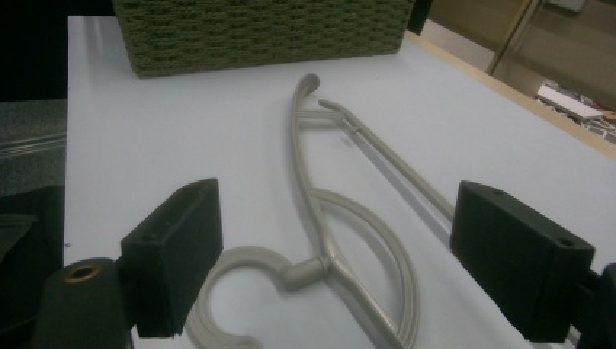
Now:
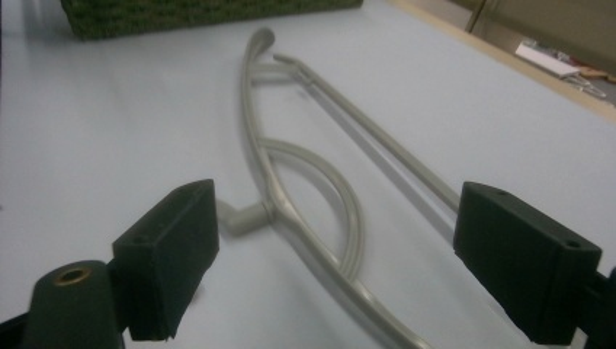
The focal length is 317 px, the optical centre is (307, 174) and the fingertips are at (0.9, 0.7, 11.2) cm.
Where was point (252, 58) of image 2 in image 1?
[299, 102]
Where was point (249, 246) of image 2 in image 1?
[304, 302]
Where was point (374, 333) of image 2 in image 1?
out of view
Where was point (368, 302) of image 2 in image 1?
out of view
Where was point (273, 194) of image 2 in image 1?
[326, 247]
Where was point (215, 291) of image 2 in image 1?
[272, 346]
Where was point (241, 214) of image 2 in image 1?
[297, 268]
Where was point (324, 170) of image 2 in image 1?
[375, 225]
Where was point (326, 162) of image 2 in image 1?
[375, 215]
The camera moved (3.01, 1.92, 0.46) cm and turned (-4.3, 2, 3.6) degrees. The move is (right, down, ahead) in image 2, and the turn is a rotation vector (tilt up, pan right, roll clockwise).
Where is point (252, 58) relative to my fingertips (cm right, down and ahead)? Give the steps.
Same point in image 1: (299, 102)
Lens distortion: small
Corrected for the turn = (299, 102) rotated by (4.3, -2, -3.6) degrees = (282, 77)
Parallax in x = 282 - 252 = 30 px
Pixels from centre = 282 - 307 = -25 px
Depth = (focal length · move right - pixels from centre · move ahead) / parallax = (317 · 3.01 - (-25) · 0.46) / 30 = (954.17 - (-11.5)) / 30 = 965.67 / 30 = 32.2 cm
Right of the camera = (x - centre x) · depth / focal length = (252 - 307) · 32.2 / 317 = -5.6 cm
Down from the camera = (y - centre y) · depth / focal length = (58 - 174) · 32.2 / 317 = -11.8 cm
Offset = (right, down, depth) - fingertips = (-5.6, -11.8, 32.2) - (0.9, 0.7, 11.2) = (-6.5, -12.5, 21.0) cm
Between the fingers? no
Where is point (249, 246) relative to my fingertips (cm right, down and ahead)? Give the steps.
Same point in image 1: (304, 302)
Lens distortion: small
Corrected for the turn = (304, 302) rotated by (4.3, -2, -3.6) degrees = (300, 275)
Parallax in x = 300 - 249 = 51 px
Pixels from centre = 300 - 307 = -7 px
Depth = (focal length · move right - pixels from centre · move ahead) / parallax = (317 · 3.01 - (-7) · 0.46) / 51 = (954.17 - (-3.22)) / 51 = 957.39 / 51 = 18.8 cm
Right of the camera = (x - centre x) · depth / focal length = (249 - 307) · 18.8 / 317 = -3.4 cm
Down from the camera = (y - centre y) · depth / focal length = (246 - 174) · 18.8 / 317 = 4.3 cm
Offset = (right, down, depth) - fingertips = (-3.4, 4.3, 18.8) - (0.9, 0.7, 11.2) = (-4.3, 3.6, 7.6) cm
Between the fingers? no
